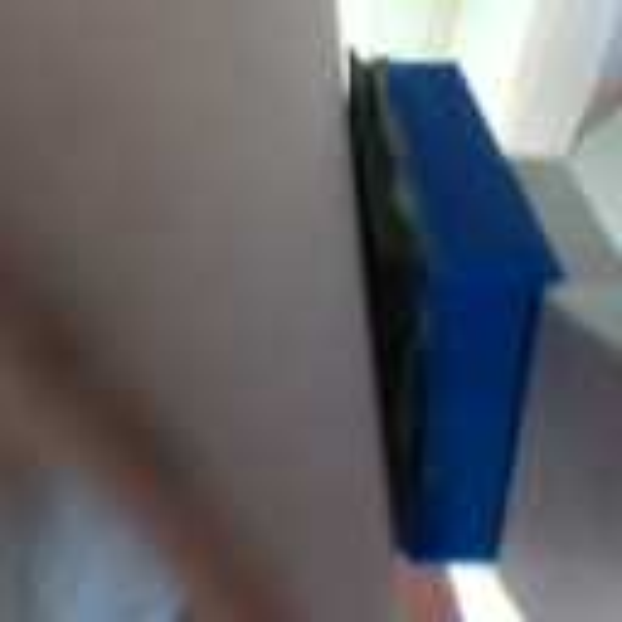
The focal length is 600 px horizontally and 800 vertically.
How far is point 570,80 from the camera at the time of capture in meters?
0.555

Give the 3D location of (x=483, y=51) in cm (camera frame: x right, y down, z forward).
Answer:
(15.3, -17.3, 53.9)

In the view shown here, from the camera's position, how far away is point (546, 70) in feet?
1.805

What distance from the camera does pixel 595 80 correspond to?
55.7 cm

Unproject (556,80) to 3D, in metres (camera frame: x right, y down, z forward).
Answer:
(0.224, -0.157, 0.554)

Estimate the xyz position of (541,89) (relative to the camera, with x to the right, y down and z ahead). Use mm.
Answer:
(211, -151, 556)

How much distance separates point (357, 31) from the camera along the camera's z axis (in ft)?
1.719

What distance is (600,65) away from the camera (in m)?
0.553

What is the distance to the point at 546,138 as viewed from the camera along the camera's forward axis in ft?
1.877

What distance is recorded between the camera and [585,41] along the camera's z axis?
544 millimetres

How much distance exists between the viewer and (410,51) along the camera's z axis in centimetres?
53.4

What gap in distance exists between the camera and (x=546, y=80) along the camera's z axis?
1.815 ft
